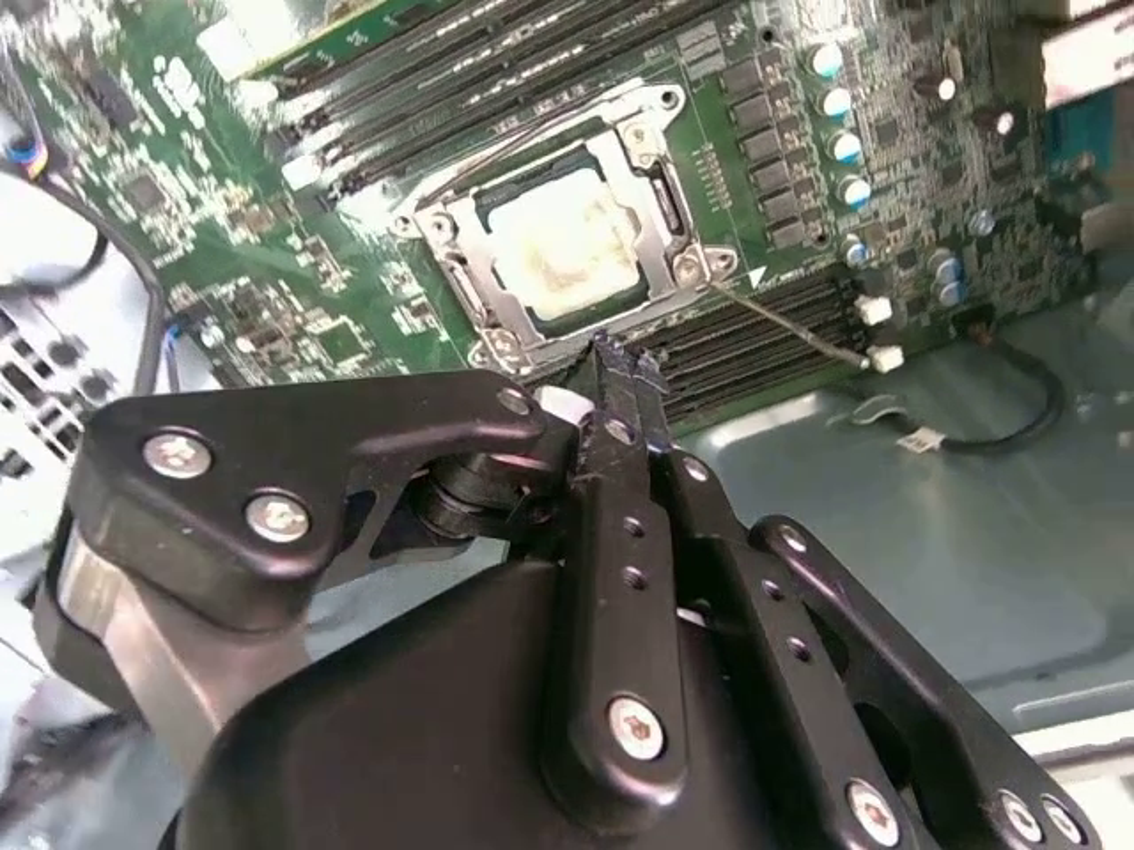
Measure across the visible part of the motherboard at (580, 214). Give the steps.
Real span: about 31.2 cm
Edge pixels: (105, 214), (1051, 214)
Span in the image = 1051 - 105 = 946 px
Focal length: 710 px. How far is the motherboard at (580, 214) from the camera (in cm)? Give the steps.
Depth = focal length * real span / span in the image = 710 * 31.2 / 946 = 23.4 cm
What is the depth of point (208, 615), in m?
0.067
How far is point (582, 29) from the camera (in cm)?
20.0
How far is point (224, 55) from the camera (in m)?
0.208
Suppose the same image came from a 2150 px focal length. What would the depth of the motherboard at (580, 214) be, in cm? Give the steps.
Depth = focal length * real span / span in the image = 2150 * 31.2 / 946 = 70.9 cm
